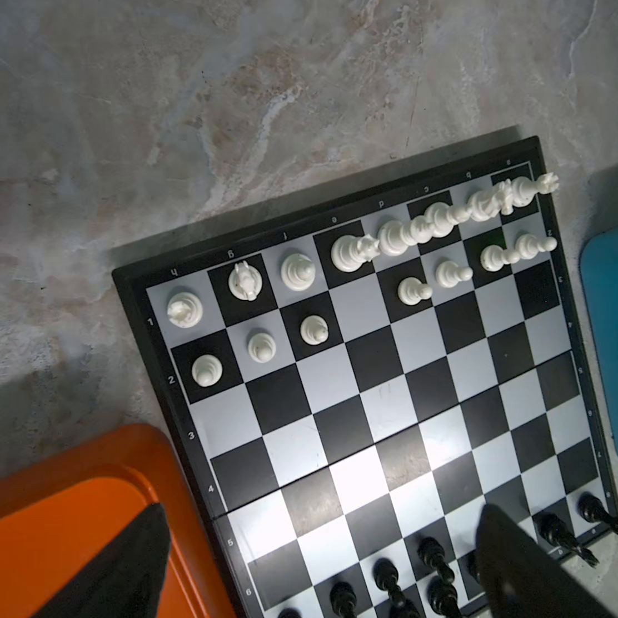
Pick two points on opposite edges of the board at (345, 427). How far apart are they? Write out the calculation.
True size ≈ 27.7 cm
Edge pixels: (188, 477), (583, 352)
Size in pixels = √((583 − 188)² + (477 − 352)²) = 414 px
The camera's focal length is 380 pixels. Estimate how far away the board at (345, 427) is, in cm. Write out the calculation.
Depth = focal length × true size ÷ size in pixels = 380 × 27.7 ÷ 414 = 25.4 cm
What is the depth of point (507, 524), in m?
0.084
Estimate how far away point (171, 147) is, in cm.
21.7
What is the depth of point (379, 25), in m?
0.243
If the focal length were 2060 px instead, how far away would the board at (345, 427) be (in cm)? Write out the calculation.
Depth = focal length × true size ÷ size in pixels = 2060 × 27.7 ÷ 414 = 137.8 cm
